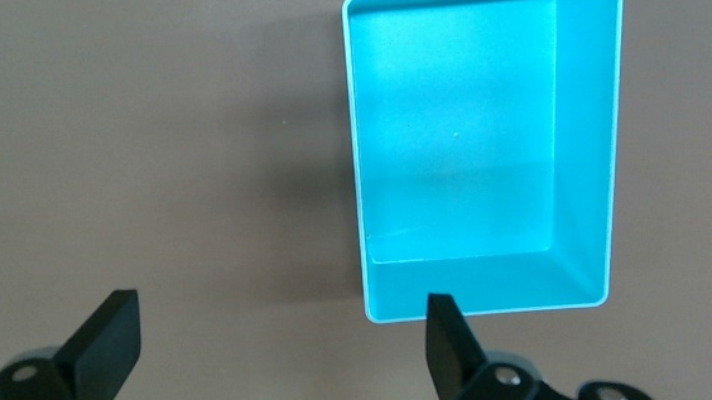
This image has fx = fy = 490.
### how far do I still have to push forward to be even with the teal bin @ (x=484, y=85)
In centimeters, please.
37.7 cm from the fingertips.

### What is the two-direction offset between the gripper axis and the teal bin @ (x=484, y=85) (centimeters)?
It's 19.3 cm to the right and 6.3 cm up.

